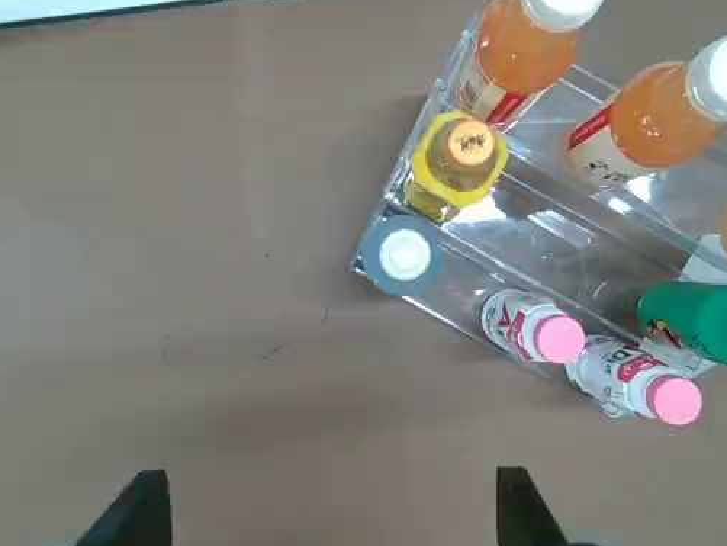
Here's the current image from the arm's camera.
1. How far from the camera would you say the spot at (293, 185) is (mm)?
656 millimetres
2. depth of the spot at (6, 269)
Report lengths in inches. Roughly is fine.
26 inches
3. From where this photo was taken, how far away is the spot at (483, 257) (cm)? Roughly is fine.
62 centimetres
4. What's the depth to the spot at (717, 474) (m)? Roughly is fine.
0.64 metres
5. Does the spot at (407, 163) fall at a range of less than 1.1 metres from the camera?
Yep
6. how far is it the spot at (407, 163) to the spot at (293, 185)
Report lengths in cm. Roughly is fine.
18 centimetres
